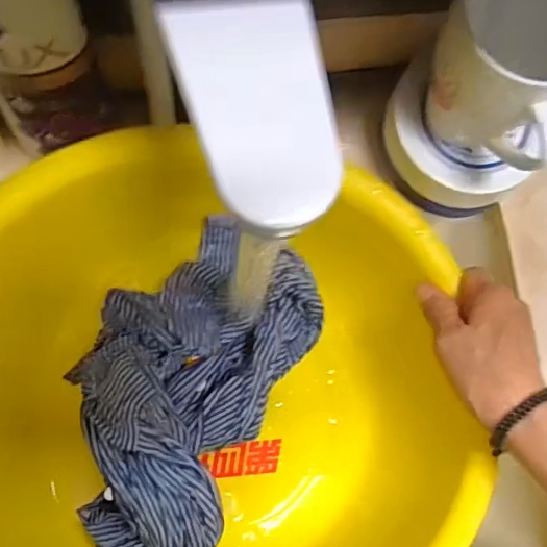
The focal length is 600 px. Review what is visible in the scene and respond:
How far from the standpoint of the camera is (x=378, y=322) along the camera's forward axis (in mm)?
461

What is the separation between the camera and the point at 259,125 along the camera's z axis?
0.21 meters

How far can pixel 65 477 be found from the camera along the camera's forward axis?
44.2cm

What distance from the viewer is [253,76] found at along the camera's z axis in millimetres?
212

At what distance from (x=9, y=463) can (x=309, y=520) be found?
0.23 metres

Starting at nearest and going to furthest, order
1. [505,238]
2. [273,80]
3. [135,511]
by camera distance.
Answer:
[273,80] < [135,511] < [505,238]

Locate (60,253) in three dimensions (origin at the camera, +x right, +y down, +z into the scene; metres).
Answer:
(-0.153, -0.012, 0.438)

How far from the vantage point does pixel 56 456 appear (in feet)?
1.45

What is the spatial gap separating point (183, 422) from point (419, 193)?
24.8cm

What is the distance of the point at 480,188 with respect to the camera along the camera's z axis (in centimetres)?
43.1

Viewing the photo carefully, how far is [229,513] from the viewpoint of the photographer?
451mm

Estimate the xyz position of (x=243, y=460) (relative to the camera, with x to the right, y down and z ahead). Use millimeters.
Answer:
(-24, 151, 465)

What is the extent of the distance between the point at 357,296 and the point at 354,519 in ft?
0.56

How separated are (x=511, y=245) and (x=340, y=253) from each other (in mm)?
142

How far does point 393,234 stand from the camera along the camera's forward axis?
0.42m

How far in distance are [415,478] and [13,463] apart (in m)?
0.29

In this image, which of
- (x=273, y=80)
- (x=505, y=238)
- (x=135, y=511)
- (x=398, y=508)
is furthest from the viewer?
(x=505, y=238)

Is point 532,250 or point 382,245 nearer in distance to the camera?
point 382,245

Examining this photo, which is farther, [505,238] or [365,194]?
[505,238]

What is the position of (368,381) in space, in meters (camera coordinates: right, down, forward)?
(0.075, 0.088, 0.470)

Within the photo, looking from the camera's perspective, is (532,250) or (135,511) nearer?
(135,511)

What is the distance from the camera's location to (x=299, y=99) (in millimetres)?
214

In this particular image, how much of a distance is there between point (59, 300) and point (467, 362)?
0.29m
